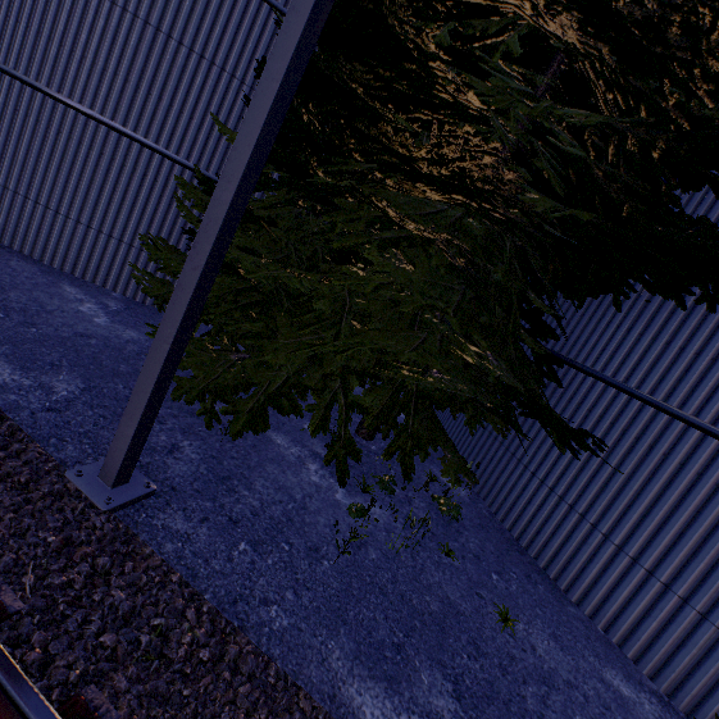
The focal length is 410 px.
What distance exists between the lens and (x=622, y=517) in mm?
5427

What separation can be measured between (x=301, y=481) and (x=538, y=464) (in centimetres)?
387

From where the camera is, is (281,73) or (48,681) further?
(281,73)

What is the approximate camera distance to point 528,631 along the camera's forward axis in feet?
14.9

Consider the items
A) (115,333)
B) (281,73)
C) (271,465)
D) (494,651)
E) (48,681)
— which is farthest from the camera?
(115,333)

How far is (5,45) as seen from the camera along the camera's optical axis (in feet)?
21.5

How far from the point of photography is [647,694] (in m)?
4.57

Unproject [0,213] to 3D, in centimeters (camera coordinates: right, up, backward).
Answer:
(-648, 264, -718)

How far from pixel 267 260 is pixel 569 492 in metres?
5.39

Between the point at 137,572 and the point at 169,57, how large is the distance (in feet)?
26.2

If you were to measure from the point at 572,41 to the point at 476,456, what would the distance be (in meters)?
6.29

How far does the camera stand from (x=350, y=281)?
420 cm

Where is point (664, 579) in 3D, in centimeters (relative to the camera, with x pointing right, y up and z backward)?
(357, -258, -496)

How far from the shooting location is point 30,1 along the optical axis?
6417mm

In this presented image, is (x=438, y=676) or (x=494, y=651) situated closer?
(x=438, y=676)

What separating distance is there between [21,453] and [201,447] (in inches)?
66.9

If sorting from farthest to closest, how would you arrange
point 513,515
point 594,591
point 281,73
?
point 513,515, point 594,591, point 281,73

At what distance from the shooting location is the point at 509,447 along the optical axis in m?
7.25

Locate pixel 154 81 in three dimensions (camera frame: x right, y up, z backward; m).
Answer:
(-3.56, 4.82, -6.92)

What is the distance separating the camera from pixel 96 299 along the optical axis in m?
7.11

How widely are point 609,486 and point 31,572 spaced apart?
20.5 ft

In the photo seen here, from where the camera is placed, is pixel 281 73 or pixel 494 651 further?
pixel 494 651

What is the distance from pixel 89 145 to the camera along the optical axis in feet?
23.0
